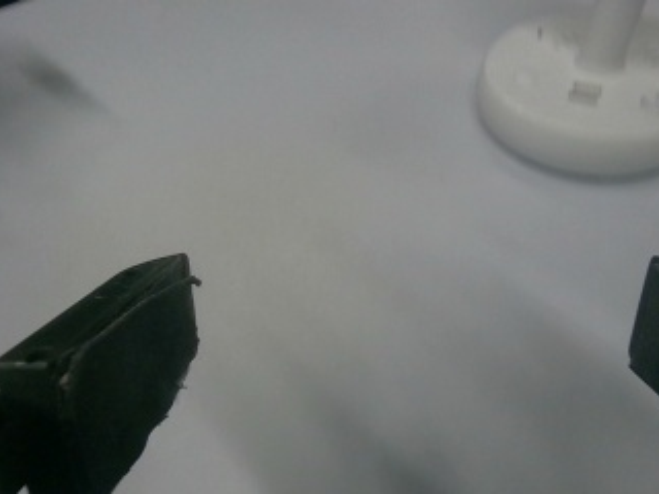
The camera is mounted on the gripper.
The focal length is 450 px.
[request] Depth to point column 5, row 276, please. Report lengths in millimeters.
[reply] ~235 millimeters
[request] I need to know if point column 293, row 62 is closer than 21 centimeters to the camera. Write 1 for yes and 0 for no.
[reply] 0
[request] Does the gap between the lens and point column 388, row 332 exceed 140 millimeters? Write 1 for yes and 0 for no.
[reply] 1
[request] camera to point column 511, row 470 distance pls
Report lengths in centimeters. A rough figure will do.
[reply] ~14 centimeters
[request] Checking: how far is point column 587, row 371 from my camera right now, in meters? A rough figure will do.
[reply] ~0.16 meters
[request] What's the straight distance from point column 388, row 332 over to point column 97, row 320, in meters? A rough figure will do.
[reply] ~0.13 meters
